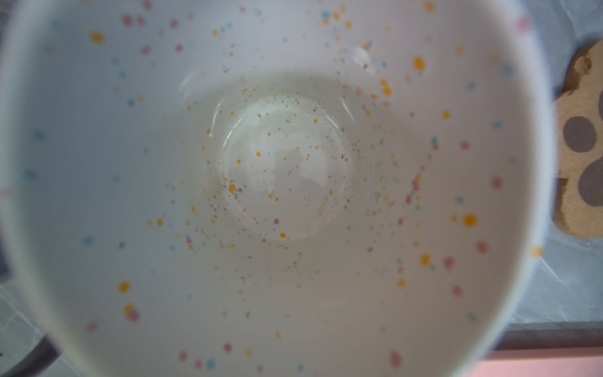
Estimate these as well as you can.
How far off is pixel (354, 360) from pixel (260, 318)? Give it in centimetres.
2.7 cm

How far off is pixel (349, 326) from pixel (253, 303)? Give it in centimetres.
2.9 cm

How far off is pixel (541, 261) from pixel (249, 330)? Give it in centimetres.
21.0 cm

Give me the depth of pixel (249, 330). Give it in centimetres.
The camera is 5.5 cm from pixel (249, 330).

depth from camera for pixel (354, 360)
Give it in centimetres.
It's about 4.6 cm away.

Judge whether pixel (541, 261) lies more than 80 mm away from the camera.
Yes.

